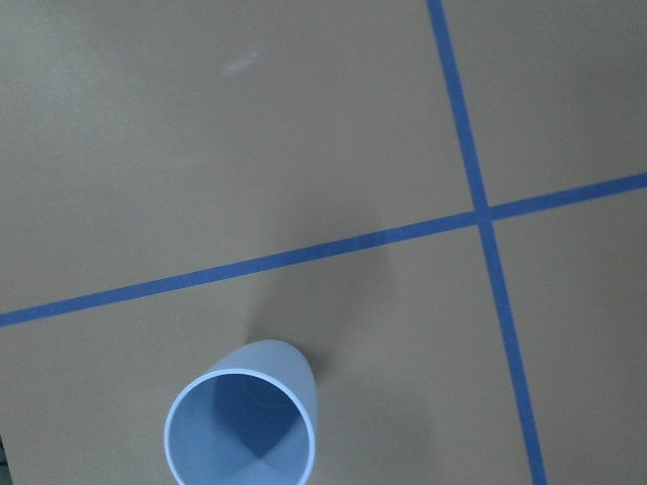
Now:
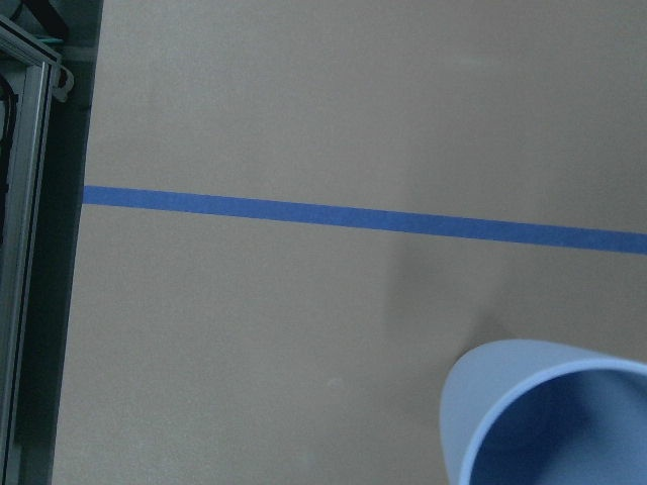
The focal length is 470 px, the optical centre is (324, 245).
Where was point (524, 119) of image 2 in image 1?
[225, 192]
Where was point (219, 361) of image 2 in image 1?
[91, 407]
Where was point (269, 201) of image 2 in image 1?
[84, 296]
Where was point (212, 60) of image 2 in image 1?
[15, 212]
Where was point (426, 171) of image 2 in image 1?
[176, 245]
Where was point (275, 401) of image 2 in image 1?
[134, 421]
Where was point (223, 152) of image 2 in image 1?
[45, 272]
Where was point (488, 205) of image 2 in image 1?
[222, 255]
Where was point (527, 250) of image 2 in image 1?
[254, 276]
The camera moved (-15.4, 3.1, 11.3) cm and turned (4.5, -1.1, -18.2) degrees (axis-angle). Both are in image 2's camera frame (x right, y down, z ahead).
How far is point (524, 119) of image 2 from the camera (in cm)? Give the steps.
In image 1: (225, 192)
Lens distortion: small
Without the rotation = (225, 192) rotated by (-4.5, 1.1, 18.2) degrees = (250, 202)
Parallax in x = 250 − 524 = -274 px
Pixels from centre = 250 − 324 = -74 px
Depth = (focal length × move right − pixels from centre × move ahead) / parallax = (470 × (-15.4) − (-74) × 11.3) / (-274) = (-7238 − (-836.2)) / (-274) = -6401.8 / (-274) = 23.4 cm
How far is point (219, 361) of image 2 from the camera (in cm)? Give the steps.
In image 1: (91, 407)
Lens distortion: small
Without the rotation = (91, 407) rotated by (-4.5, 1.1, 18.2) degrees = (51, 365)
Parallax in x = 51 − 219 = -168 px
Pixels from centre = 51 − 324 = -273 px
Depth = (focal length × move right − pixels from centre × move ahead) / parallax = (470 × (-15.4) − (-273) × 11.3) / (-168) = (-7238 − (-3084.9)) / (-168) = -4153.1 / (-168) = 24.7 cm
